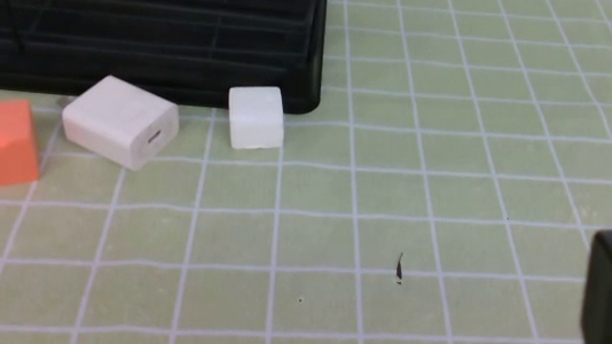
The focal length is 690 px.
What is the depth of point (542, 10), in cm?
67.8
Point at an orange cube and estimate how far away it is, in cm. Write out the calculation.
Location: (18, 147)
Edges: (19, 100), (19, 182)
Span in the image = 182 - 100 = 82 px
Real span ≈ 5.0 cm
Distance = focal length * real span / span in the image = 690 * 5.0 / 82 = 42.1 cm
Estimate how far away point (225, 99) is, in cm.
49.8
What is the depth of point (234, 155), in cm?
47.4
